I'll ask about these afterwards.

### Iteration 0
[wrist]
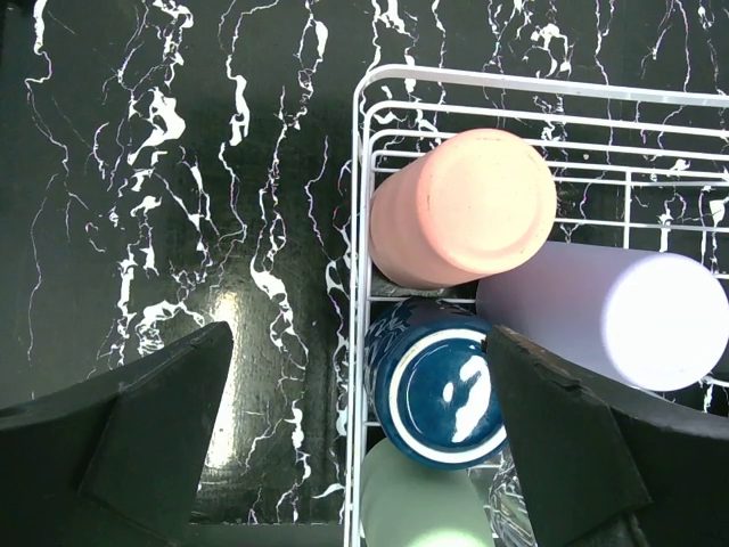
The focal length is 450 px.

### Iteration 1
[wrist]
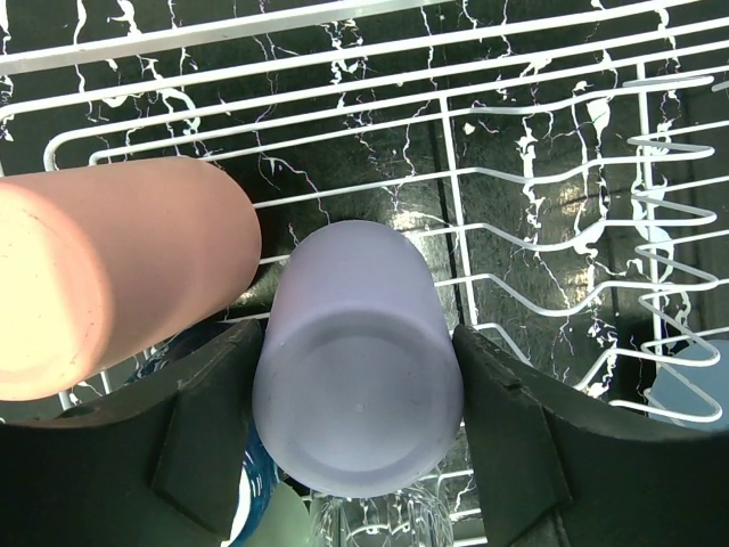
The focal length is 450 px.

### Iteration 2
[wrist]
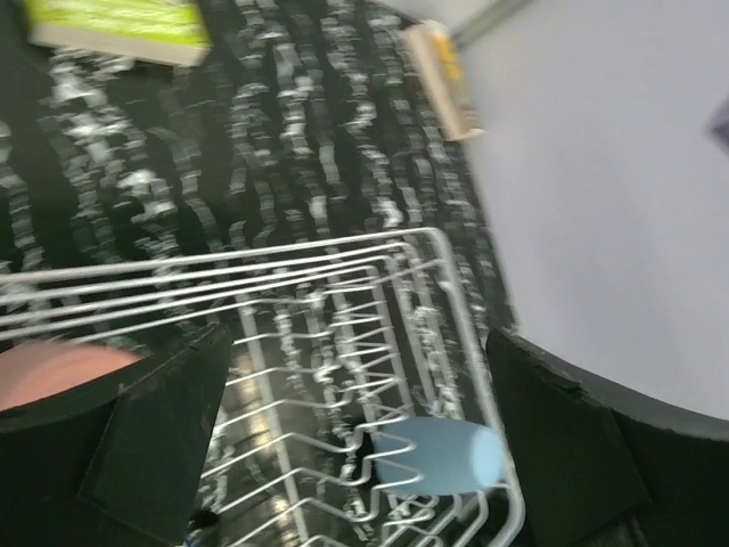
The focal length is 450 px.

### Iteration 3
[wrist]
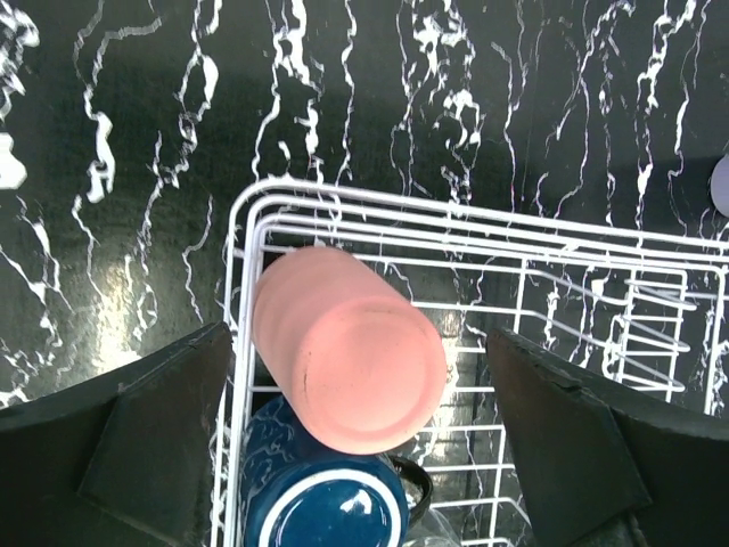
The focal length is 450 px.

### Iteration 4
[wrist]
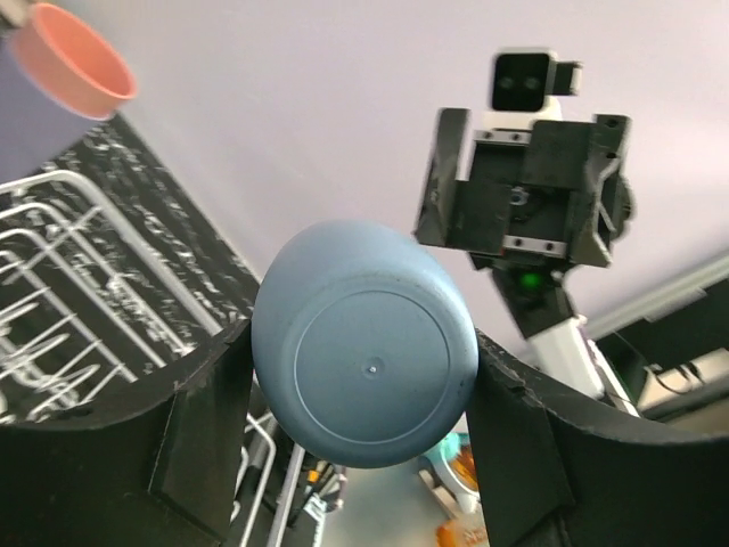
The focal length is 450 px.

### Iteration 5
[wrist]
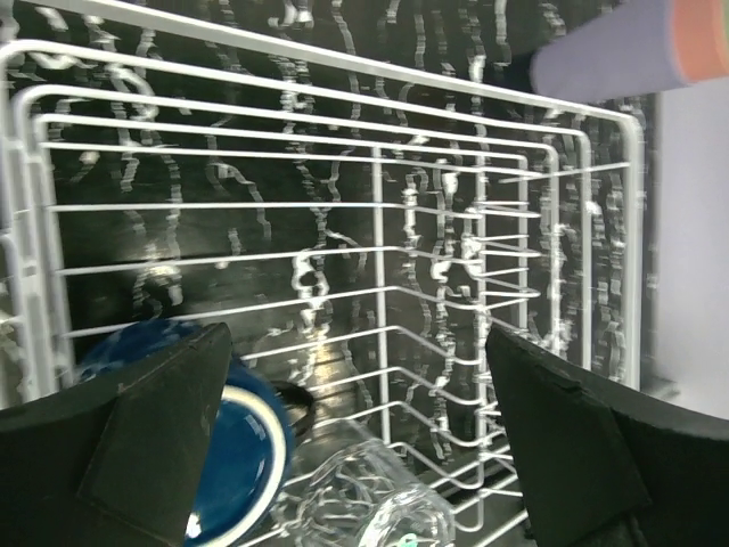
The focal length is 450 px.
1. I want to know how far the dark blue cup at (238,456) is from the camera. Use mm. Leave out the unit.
179
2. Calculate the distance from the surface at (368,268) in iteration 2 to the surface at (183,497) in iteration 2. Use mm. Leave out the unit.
438
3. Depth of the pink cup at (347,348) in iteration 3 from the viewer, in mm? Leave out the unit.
158
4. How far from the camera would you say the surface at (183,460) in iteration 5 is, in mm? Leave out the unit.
110
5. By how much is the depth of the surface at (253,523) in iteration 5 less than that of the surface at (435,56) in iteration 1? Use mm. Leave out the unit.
73
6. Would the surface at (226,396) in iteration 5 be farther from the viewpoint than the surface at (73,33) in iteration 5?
Nope.
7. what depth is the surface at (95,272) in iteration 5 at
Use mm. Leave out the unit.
236
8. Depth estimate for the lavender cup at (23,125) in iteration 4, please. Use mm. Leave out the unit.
366
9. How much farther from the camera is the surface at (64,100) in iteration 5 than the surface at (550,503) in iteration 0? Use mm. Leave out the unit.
125
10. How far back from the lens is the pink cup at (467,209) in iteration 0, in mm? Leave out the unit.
181
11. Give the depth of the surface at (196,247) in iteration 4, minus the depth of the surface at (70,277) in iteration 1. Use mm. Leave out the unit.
529
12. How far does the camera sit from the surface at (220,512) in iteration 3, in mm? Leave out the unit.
300
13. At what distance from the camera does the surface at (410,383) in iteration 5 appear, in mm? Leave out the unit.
372
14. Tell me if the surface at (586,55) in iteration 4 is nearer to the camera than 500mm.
Nope.
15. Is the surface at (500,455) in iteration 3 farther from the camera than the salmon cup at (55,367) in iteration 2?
Yep.
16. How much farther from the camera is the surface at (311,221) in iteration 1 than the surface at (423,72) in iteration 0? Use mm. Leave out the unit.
45
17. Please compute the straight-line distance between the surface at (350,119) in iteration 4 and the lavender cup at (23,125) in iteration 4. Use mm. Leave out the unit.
456
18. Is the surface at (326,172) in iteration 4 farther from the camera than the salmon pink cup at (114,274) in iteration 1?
Yep.
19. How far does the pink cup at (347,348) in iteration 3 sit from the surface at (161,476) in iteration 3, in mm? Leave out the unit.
74
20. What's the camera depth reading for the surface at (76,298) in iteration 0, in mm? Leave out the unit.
309
